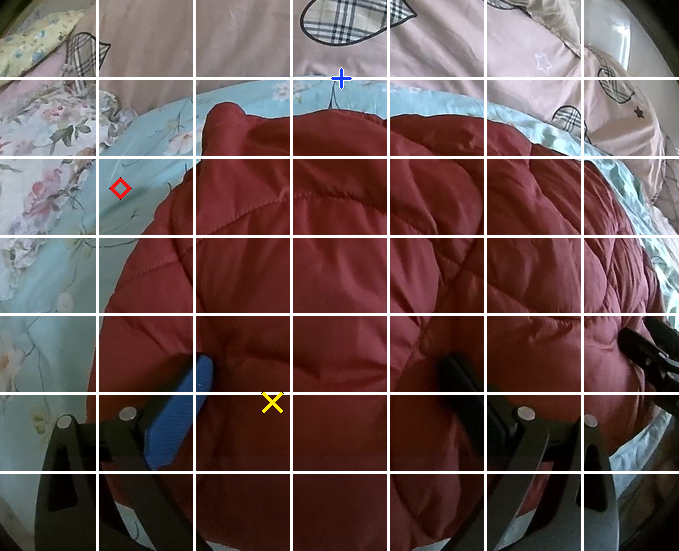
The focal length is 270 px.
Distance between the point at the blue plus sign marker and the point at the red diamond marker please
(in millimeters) 391 mm
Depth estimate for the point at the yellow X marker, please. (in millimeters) 88 mm
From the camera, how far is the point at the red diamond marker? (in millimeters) 267 mm
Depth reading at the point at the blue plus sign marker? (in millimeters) 376 mm
